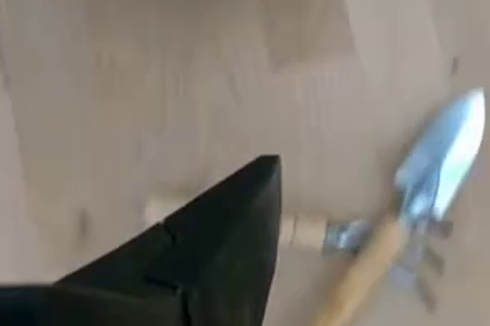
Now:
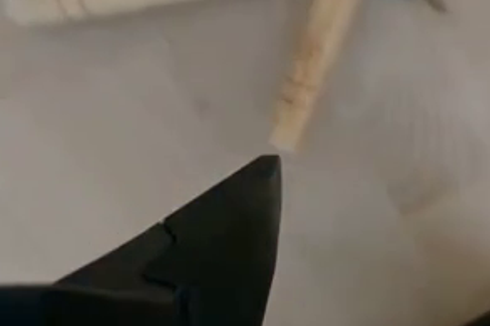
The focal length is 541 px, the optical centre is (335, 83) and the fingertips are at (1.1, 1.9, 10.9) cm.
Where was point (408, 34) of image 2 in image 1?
[404, 319]
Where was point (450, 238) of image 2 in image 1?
out of view
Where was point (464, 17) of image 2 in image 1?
[447, 316]
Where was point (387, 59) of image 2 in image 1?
out of view
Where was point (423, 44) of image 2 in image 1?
out of view
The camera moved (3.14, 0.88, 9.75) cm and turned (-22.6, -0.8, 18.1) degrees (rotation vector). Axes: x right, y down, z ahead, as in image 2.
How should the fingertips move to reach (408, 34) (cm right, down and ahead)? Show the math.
Match in image 1: (404, 319)
Lens distortion: small
Without the rotation = (404, 319) rotated by (22.6, 0.8, -18.1) degrees = (439, 65)
Parallax in x = 439 - 408 = 31 px
Pixels from centre = 439 - 335 = 104 px
Depth = (focal length · move right - pixels from centre · move ahead) / parallax = (541 · 3.14 - 104 · 9.75) / 31 = (1698.74 - 1014) / 31 = 684.74 / 31 = 22.1 cm
Right of the camera = (x - centre x) · depth / focal length = (408 - 335) · 22.1 / 541 = 3.0 cm
Down from the camera = (y - centre y) · depth / focal length = (34 - 83) · 22.1 / 541 = -2.0 cm
Offset = (right, down, depth) - fingertips = (3.0, -2.0, 22.1) - (1.1, 1.9, 10.9) = (1.9, -3.9, 11.2) cm
Between the fingers? no
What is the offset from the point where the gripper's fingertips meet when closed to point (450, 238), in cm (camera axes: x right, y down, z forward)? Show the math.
Match in image 1: out of view, so can't triangulate
Depth by eye ≈ 24.8 cm
Right of the camera = (x - centre x) · depth / focal length = (450 - 335) · 24.8 / 541 = 5.3 cm
Down from the camera = (y - centre y) · depth / focal length = (238 - 83) · 24.8 / 541 = 7.1 cm
Offset = (right, down, depth) - fingertips = (5.3, 7.1, 24.8) - (1.1, 1.9, 10.9) = (4.2, 5.2, 13.9) cm
Between the fingers? no
